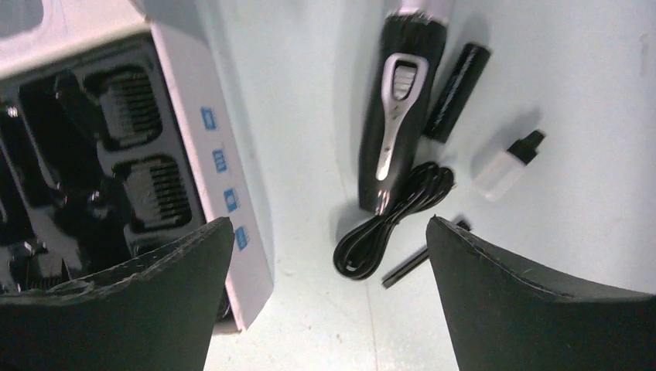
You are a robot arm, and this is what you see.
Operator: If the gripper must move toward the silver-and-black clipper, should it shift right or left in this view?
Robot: right
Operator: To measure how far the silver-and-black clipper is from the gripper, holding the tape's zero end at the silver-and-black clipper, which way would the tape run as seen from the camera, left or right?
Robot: left
